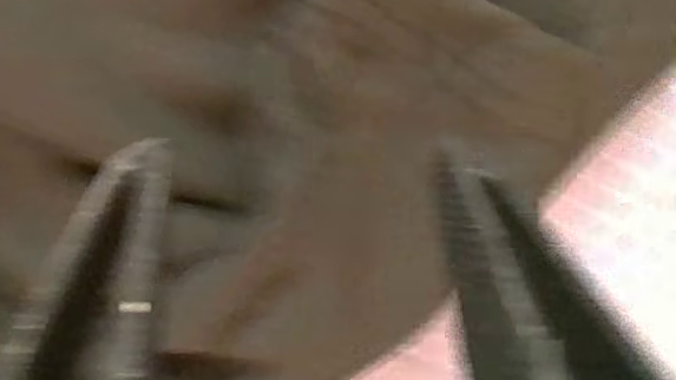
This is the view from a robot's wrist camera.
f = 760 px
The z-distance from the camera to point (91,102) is 18 cm.
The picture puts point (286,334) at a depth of 20 cm.
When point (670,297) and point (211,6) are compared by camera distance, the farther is point (670,297).
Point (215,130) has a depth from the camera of 19 cm.
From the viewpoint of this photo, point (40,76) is 17 cm away.
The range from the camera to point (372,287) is 21 cm.
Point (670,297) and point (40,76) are 18 cm apart.
